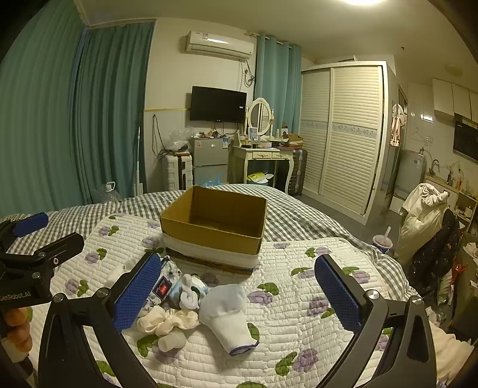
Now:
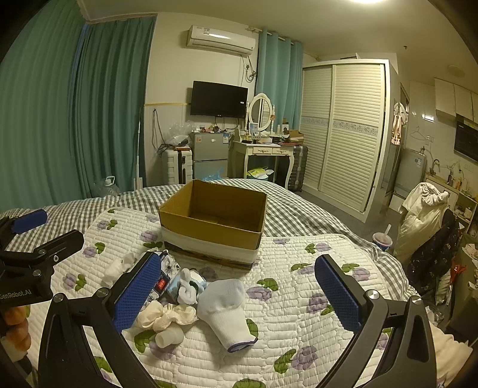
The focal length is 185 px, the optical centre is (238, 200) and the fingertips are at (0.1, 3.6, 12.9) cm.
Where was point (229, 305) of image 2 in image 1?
[230, 309]
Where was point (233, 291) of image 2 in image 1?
[234, 296]
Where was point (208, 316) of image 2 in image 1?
[210, 321]
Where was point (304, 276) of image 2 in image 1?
[304, 280]
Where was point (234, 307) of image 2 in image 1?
[235, 311]
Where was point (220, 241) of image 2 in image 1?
[221, 246]
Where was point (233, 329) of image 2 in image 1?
[234, 332]
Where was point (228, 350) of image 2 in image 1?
[230, 354]
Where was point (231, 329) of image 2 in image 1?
[233, 333]
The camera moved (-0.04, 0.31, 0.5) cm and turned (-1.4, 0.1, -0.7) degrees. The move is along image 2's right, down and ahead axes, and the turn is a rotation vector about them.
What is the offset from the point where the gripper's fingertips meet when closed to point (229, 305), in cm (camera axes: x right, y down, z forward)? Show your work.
Match in image 1: (230, 309)
Lens distortion: too large to triangulate
Estimated depth ≈ 25.0 cm
Right of the camera ≈ -1.4 cm
Down from the camera ≈ 16.1 cm
Offset = (right, down, depth) - fingertips = (-1.4, 16.1, 25.0) - (0.1, 3.6, 12.9) = (-1.5, 12.5, 12.1) cm
Between the fingers? no
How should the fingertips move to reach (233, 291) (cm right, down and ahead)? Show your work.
Match in image 1: (234, 296)
Lens distortion: too large to triangulate
Estimated depth ≈ 27.2 cm
Right of the camera ≈ -0.8 cm
Down from the camera ≈ 14.7 cm
Offset = (right, down, depth) - fingertips = (-0.8, 14.7, 27.2) - (0.1, 3.6, 12.9) = (-0.9, 11.1, 14.3) cm
Between the fingers? no
